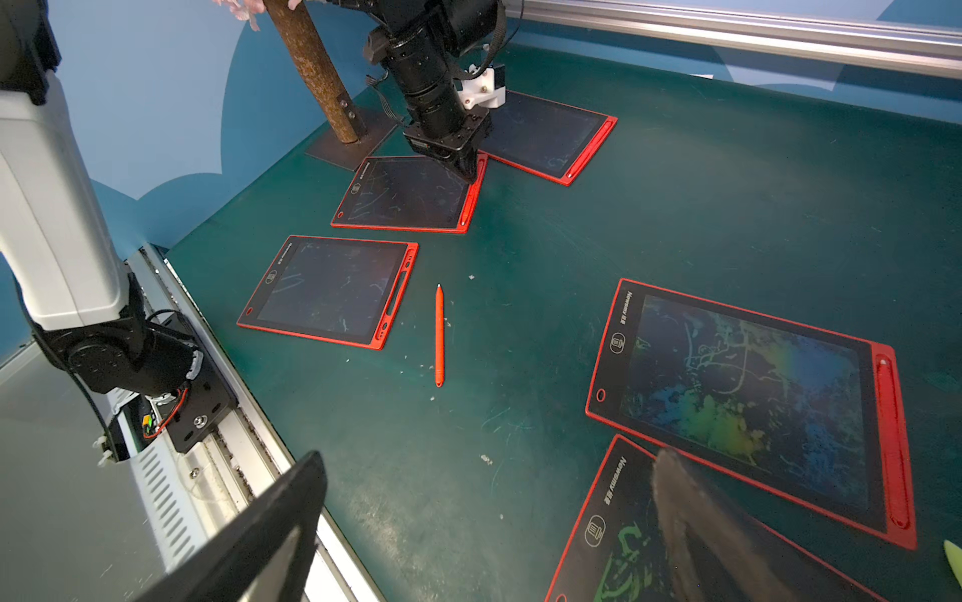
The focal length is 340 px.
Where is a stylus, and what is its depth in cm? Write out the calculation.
Position in the image: (439, 295)
Opposite edges: (439, 284), (439, 387)
Size in the image = 387 − 284 = 103 px
Real size ≈ 11.7 cm
Depth = focal length × real size / size in the image = 340 × 11.7 / 103 = 38.6 cm
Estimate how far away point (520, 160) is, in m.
0.508
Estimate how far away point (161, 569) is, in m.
0.319
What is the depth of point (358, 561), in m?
0.294
